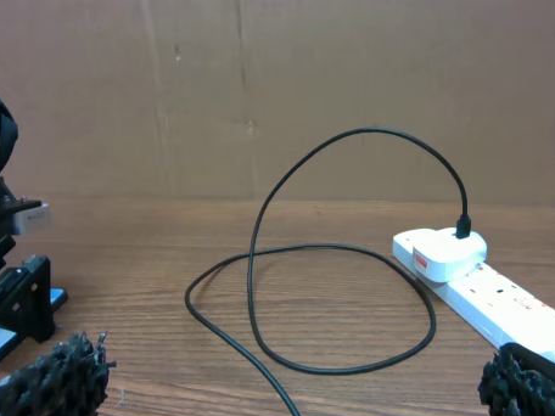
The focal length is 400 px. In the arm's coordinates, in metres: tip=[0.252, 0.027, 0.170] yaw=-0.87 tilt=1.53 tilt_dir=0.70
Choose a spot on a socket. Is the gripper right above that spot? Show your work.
Socket: pixel (491, 292)
Where the gripper would land: below the picture
Error right in the picture ~ 0.165 m
Error up in the picture ~ 0.225 m
Picture right, in the arm's axes = (cos(yaw), sin(yaw)) = (cos(-0.87), sin(-0.87)) = (0.645, -0.764)
Picture up, in the arm's axes = (-sin(yaw), cos(yaw)) = (0.764, 0.645)
Move = error right * picture right + error up * picture up = 0.165 * (0.645, -0.764) + 0.225 * (0.764, 0.645) = (0.278, 0.019) m
Target = tip + move = (0.252, 0.027) + (0.278, 0.019) = (0.530, 0.046) m
Length of the move = sqrt(0.278**2 + 0.019**2) = 0.279 m
Lined up (within 0.02 m)? 0.279 >= 0.02, so no
